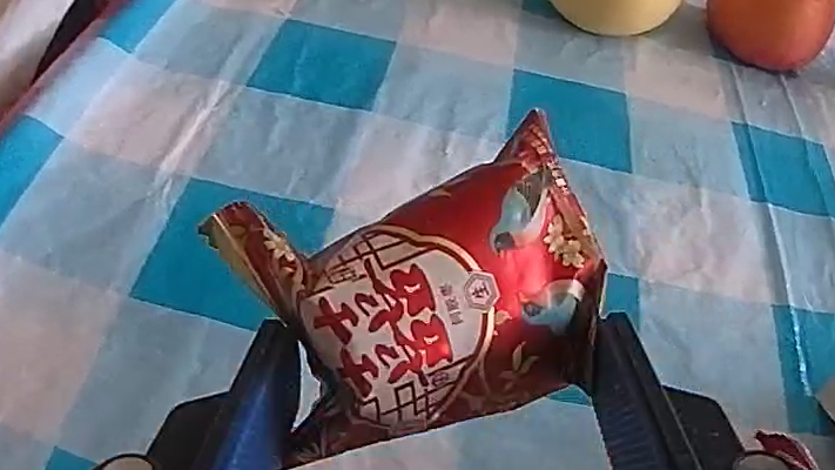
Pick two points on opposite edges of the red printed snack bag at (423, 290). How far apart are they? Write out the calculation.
Real span ≈ 5.2 cm
Edge pixels: (296, 330), (595, 238)
Span in the image = √((595 − 296)² + (330 − 238)²) = 313 px
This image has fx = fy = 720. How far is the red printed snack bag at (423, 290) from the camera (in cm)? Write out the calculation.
Distance from the camera = focal length × real span / span in the image = 720 × 5.2 / 313 = 12.0 cm
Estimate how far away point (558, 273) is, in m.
0.116
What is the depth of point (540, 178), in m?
0.127
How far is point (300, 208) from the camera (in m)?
0.251
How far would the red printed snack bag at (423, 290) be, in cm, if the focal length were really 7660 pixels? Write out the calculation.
Distance from the camera = focal length × real span / span in the image = 7660 × 5.2 / 313 = 127.3 cm
